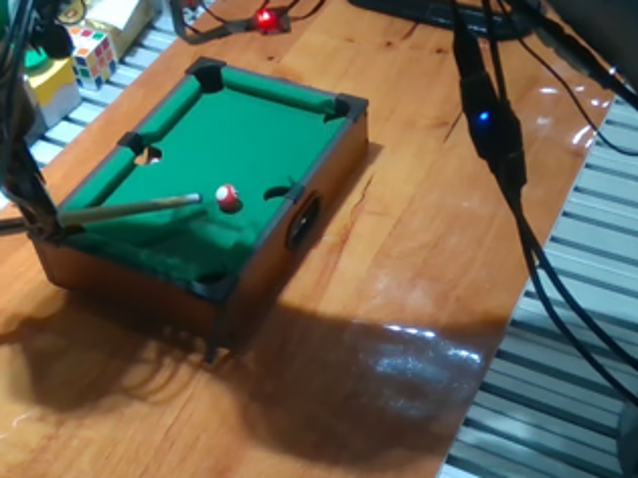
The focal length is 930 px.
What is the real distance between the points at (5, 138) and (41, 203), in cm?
6.6
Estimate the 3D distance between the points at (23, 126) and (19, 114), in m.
0.012
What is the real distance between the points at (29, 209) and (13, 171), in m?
0.037
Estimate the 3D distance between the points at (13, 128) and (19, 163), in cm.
3.3
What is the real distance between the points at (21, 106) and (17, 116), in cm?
1.0
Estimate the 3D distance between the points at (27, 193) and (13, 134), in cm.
5.1
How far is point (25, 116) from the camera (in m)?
0.803
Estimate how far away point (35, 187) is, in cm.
81.3
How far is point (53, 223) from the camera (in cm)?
90.1
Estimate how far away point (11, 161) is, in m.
0.813
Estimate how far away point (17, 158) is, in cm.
81.3
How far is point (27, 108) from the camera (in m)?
0.804
